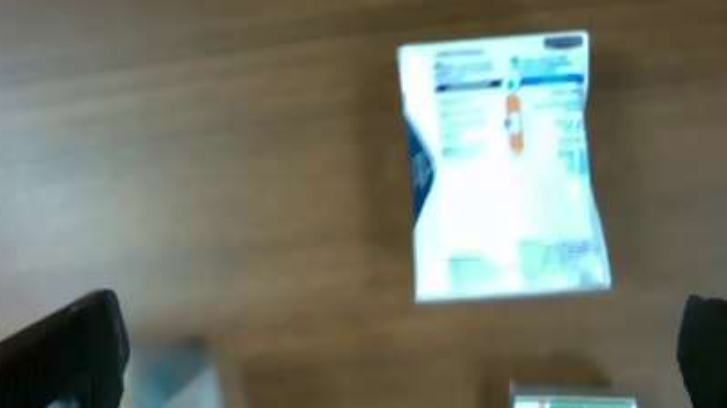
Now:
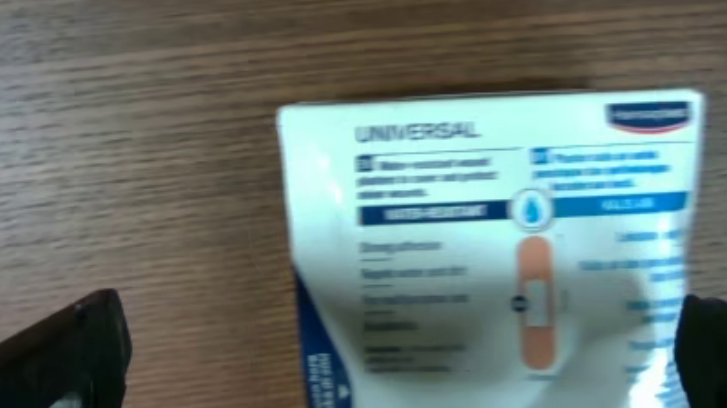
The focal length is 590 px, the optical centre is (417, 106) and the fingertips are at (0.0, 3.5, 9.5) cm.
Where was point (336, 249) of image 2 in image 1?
[426, 103]
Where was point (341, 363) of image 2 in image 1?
[429, 155]
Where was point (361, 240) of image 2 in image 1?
[437, 99]
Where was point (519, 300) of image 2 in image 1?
[507, 122]
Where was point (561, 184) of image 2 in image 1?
[523, 71]
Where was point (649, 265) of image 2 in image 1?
[565, 105]
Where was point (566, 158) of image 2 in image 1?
[526, 60]
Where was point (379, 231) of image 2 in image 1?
[444, 95]
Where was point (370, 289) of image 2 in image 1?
[442, 120]
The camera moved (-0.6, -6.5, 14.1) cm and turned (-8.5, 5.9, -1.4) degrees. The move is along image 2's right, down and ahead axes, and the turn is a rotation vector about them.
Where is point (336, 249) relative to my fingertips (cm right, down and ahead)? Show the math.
Same point in image 1: (426, 103)
Lens distortion: small
With the camera's turn undone = (426, 103) rotated by (8.5, -5.9, 1.4) degrees = (366, 14)
Shift in y = 14 - 249 = -235 px
Pixels from centre = 14 - 106 = -92 px
Depth = (focal length · move down - pixels from centre · move ahead) / shift = (590 · (-6.5) - (-92) · 14.1) / (-235) = (-3835 - (-1297.2)) / (-235) = -2537.8 / (-235) = 10.8 cm
Right of the camera = (x - centre x) · depth / focal length = (336 - 417) · 10.8 / 590 = -1.5 cm
Down from the camera = (y - centre y) · depth / focal length = (249 - 106) · 10.8 / 590 = 2.6 cm
Offset = (right, down, depth) - fingertips = (-1.5, 2.6, 10.8) - (0.0, 3.5, 9.5) = (-1.5, -0.9, 1.3) cm
Between the fingers? no
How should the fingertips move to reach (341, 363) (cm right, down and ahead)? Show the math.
Same point in image 1: (429, 155)
Lens distortion: small
With the camera's turn undone = (429, 155) rotated by (8.5, -5.9, 1.4) degrees = (368, 67)
Shift in y = 67 - 363 = -296 px
Pixels from centre = 67 - 106 = -39 px
Depth = (focal length · move down - pixels from centre · move ahead) / shift = (590 · (-6.5) - (-39) · 14.1) / (-296) = (-3835 - (-549.9)) / (-296) = -3285.1 / (-296) = 11.1 cm
Right of the camera = (x - centre x) · depth / focal length = (341 - 417) · 11.1 / 590 = -1.4 cm
Down from the camera = (y - centre y) · depth / focal length = (363 - 106) · 11.1 / 590 = 4.8 cm
Offset = (right, down, depth) - fingertips = (-1.4, 4.8, 11.1) - (0.0, 3.5, 9.5) = (-1.4, 1.3, 1.6) cm
Between the fingers? no
